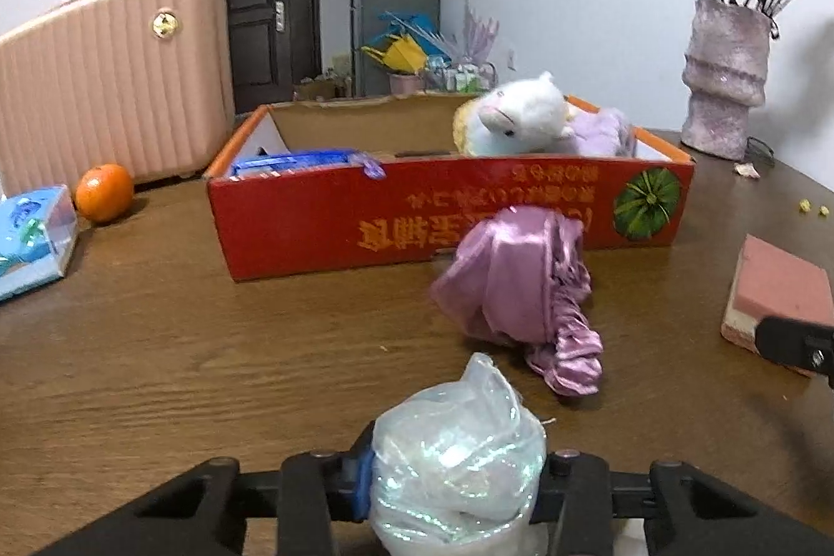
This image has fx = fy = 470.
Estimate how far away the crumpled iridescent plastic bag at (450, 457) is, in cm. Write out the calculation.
True size ≈ 4.1 cm
Opposite edges: (374, 455), (544, 461)
Size in pixels = √((544 - 374)² + (461 - 455)²) = 170 px
Depth = focal length · true size / size in pixels = 470 · 4.1 / 170 = 11.3 cm
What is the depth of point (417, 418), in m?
0.114
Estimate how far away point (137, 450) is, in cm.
16.9
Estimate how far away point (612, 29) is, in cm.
105.9
